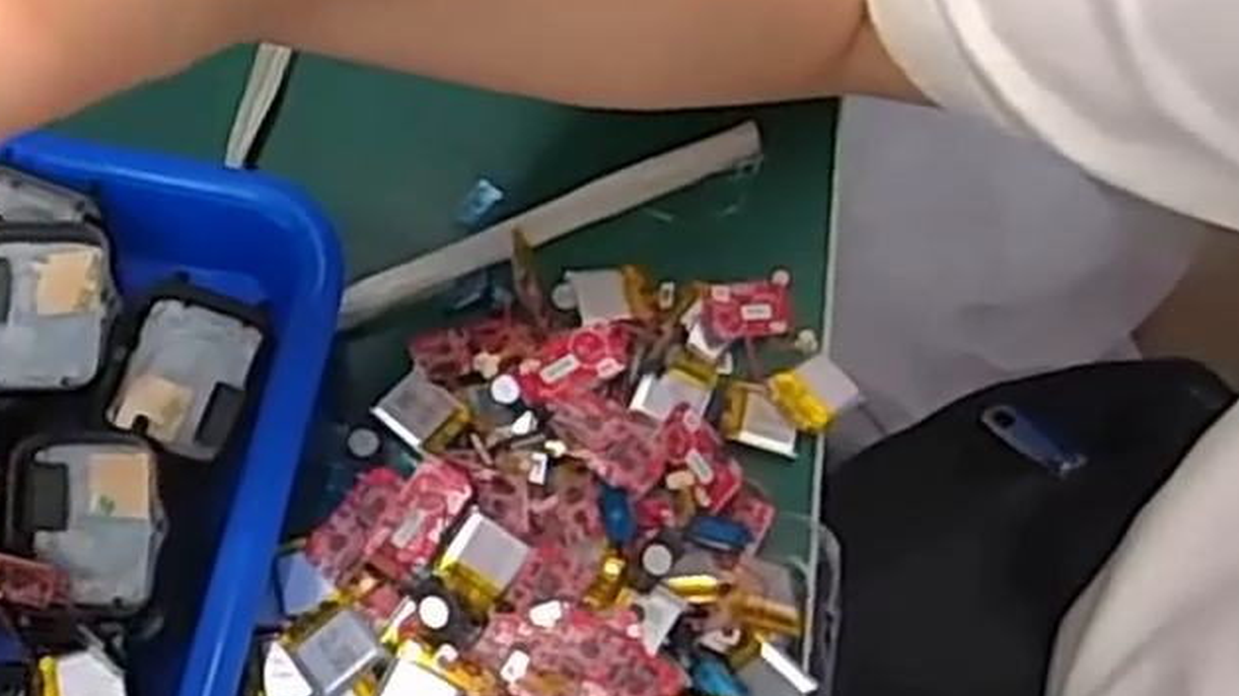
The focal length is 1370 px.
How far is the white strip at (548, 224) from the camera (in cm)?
37.6
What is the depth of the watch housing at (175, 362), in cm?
33.4
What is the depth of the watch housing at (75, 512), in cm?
31.1
